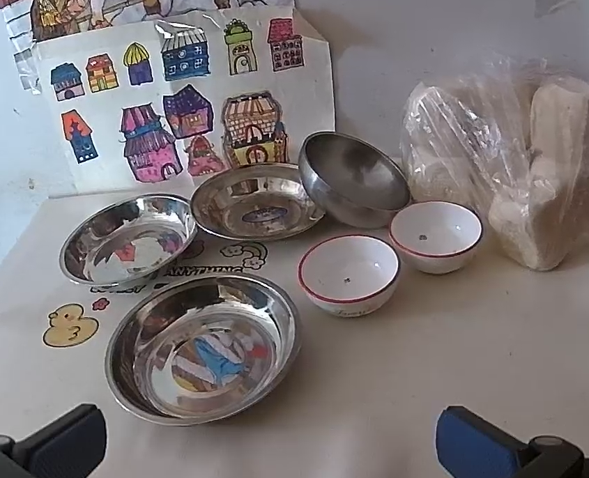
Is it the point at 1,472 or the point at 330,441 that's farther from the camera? The point at 330,441
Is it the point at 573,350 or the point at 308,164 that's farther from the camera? The point at 308,164
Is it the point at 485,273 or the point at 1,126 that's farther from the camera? The point at 1,126
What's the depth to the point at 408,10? 51.7cm
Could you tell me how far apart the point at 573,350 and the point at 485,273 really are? 12.0cm
